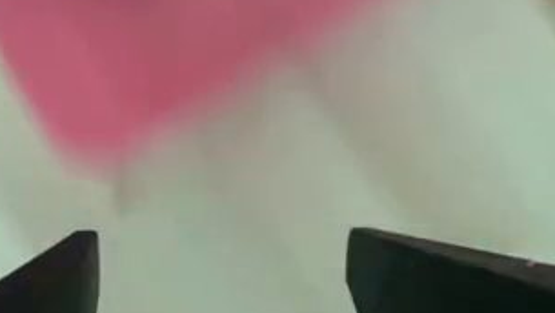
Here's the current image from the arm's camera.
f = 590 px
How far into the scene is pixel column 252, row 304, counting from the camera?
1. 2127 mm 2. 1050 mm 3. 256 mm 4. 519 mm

3

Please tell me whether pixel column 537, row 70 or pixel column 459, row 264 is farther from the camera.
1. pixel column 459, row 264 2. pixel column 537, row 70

2

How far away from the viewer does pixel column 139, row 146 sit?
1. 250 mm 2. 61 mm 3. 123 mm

1

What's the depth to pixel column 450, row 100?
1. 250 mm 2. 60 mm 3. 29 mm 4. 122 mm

1

